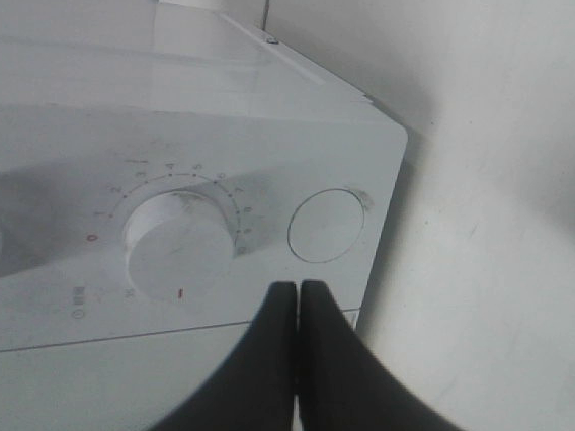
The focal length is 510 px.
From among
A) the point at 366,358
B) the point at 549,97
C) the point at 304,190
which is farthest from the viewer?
the point at 304,190

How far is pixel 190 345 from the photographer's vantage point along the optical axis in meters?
0.219

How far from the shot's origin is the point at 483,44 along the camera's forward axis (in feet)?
0.611

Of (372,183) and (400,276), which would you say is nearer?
(372,183)

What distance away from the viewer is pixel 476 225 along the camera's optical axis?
19.2cm

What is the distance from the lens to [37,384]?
0.662ft

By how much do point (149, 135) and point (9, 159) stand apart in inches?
1.64

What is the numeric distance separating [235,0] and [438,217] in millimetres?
349

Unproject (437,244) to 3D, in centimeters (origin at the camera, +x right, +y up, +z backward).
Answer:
(6.3, -1.2, -21.3)

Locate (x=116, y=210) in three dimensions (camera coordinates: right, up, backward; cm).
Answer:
(-5.9, 0.2, -17.7)

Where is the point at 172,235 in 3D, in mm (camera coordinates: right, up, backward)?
(-38, -6, -169)

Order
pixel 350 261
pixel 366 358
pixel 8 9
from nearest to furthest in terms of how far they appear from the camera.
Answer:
pixel 366 358 → pixel 350 261 → pixel 8 9

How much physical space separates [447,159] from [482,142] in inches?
0.79

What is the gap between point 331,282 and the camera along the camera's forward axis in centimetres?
22.9

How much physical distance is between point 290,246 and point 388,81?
0.098m

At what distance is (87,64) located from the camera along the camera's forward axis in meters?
0.200

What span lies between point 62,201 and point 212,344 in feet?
0.298

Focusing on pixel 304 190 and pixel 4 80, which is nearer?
pixel 4 80

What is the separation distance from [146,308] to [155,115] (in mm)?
78

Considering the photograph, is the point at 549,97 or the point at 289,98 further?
the point at 289,98

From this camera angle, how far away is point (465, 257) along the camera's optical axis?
19.8 centimetres

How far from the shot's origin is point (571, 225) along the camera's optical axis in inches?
6.08

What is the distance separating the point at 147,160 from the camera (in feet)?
0.563
